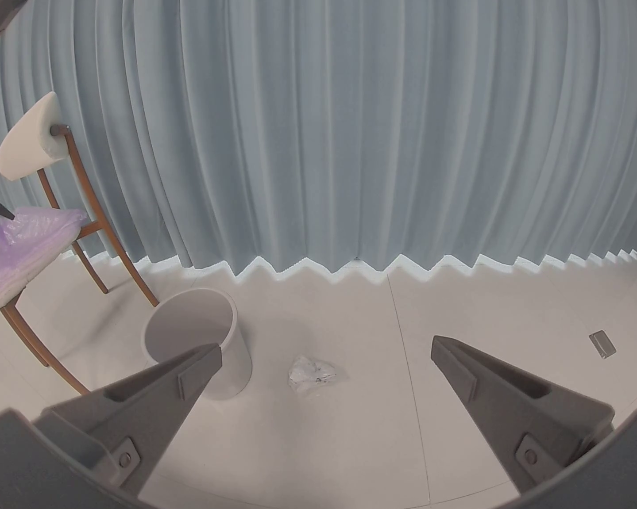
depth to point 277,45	47 cm
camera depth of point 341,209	73 cm
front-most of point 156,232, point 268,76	point 268,76
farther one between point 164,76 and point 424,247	point 424,247
